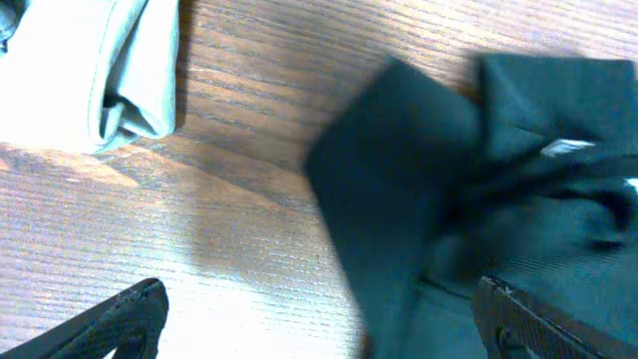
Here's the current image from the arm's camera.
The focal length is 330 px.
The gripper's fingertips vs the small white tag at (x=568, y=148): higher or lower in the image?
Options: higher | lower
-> lower
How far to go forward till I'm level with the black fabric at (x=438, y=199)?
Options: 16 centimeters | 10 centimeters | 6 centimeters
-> 10 centimeters
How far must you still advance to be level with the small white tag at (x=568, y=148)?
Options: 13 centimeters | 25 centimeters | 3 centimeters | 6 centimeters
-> 13 centimeters
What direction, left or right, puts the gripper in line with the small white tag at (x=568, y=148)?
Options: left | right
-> right
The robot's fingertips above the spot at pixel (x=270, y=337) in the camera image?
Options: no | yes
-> yes
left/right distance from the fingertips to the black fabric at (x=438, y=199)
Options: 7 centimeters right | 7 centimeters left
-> 7 centimeters right
